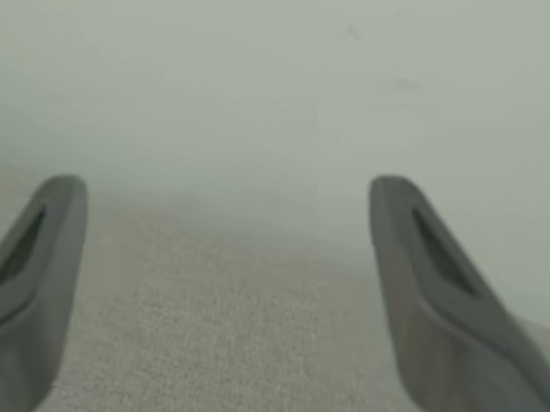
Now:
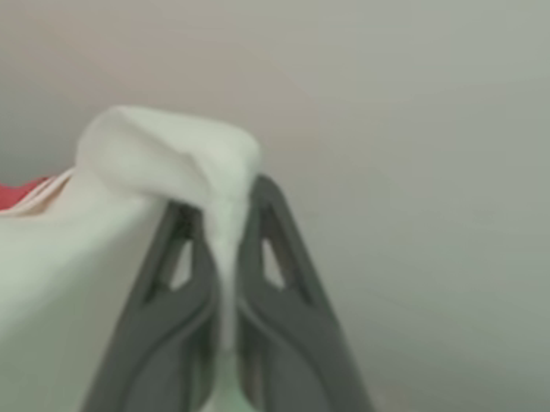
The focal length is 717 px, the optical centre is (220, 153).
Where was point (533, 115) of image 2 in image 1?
[368, 32]
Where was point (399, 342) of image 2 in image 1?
[291, 225]
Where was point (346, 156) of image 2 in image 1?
[240, 74]
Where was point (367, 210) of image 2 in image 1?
[258, 116]
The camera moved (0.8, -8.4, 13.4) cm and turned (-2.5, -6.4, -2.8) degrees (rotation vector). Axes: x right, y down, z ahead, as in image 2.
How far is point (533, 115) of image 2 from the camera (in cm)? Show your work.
In image 1: (368, 32)
Lens distortion: small
With the camera's turn undone = (368, 32) rotated by (2.5, 6.4, 2.8) degrees = (462, 5)
Disparity in y = 5 - 115 = -110 px
Pixels from centre = 5 - 153 = -148 px
Depth = (focal length * move down - pixels from centre * move ahead) / disparity = (717 * (-8.4) - (-148) * 13.4) / (-110) = (-6022.8 - (-1983.2)) / (-110) = -4039.6 / (-110) = 36.7 cm
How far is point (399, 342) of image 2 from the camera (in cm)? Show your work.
In image 1: (291, 225)
Lens distortion: small
With the camera's turn undone = (291, 225) rotated by (2.5, 6.4, 2.8) degrees = (370, 200)
Disparity in y = 200 - 342 = -142 px
Pixels from centre = 200 - 153 = 47 px
Depth = (focal length * move down - pixels from centre * move ahead) / disparity = (717 * (-8.4) - 47 * 13.4) / (-142) = (-6022.8 - 629.8) / (-142) = -6652.6 / (-142) = 46.8 cm
